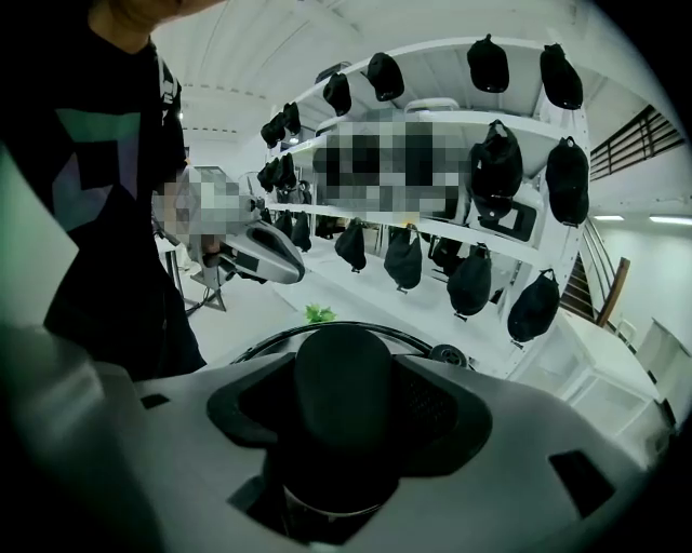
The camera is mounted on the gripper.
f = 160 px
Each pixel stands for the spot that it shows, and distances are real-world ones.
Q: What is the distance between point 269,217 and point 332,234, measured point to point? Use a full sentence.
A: Point 269,217 and point 332,234 are 133.7 cm apart.
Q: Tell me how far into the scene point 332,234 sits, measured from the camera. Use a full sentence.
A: The picture puts point 332,234 at a depth of 262.7 cm.
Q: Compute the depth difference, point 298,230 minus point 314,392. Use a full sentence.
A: The range offset of point 298,230 beyond point 314,392 is 92.8 cm.
